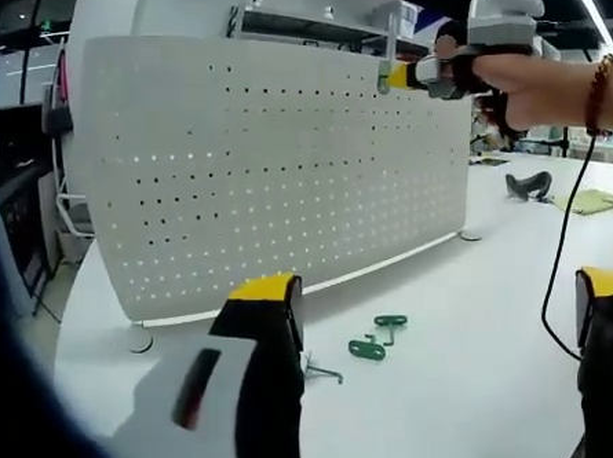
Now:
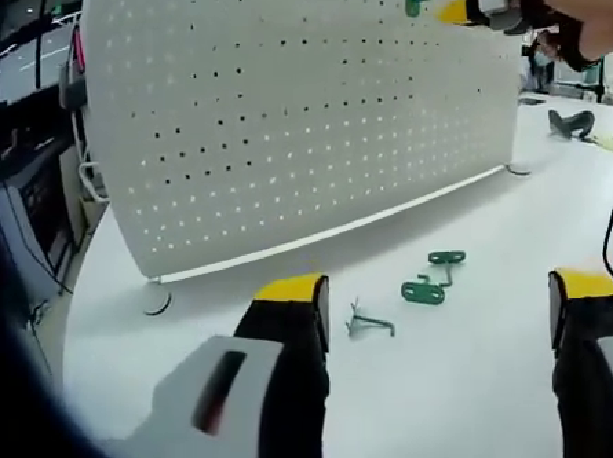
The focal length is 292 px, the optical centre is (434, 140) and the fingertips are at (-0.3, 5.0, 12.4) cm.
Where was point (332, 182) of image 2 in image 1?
[289, 236]
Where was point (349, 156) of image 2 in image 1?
[304, 213]
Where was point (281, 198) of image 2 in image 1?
[244, 248]
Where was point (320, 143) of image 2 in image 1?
[278, 201]
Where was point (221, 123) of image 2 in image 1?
[193, 177]
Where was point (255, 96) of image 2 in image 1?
[227, 155]
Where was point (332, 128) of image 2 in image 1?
[290, 188]
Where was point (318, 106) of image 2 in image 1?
[279, 168]
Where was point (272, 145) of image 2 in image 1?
[236, 199]
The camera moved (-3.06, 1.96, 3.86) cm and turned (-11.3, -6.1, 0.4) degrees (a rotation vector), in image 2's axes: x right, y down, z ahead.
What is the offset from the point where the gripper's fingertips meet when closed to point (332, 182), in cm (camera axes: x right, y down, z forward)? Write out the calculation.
Same point in image 1: (289, 236)
Lens distortion: too large to triangulate
Estimated depth ≈ 35.9 cm
Right of the camera ≈ -13.2 cm
Down from the camera ≈ 5.4 cm
From the fingertips = (right, down, depth) − fingertips = (-13.2, 5.4, 35.9) − (-0.3, 5.0, 12.4) = (-12.9, 0.4, 23.5) cm
Would the fingertips close on that exact spot? no
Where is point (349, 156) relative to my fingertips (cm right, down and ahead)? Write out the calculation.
Same point in image 1: (304, 213)
Lens distortion: too large to triangulate
Estimated depth ≈ 36.9 cm
Right of the camera ≈ -11.1 cm
Down from the camera ≈ 2.1 cm
From the fingertips = (right, down, depth) − fingertips = (-11.1, 2.1, 36.9) − (-0.3, 5.0, 12.4) = (-10.8, -2.9, 24.5) cm
Would the fingertips close on that exact spot? no
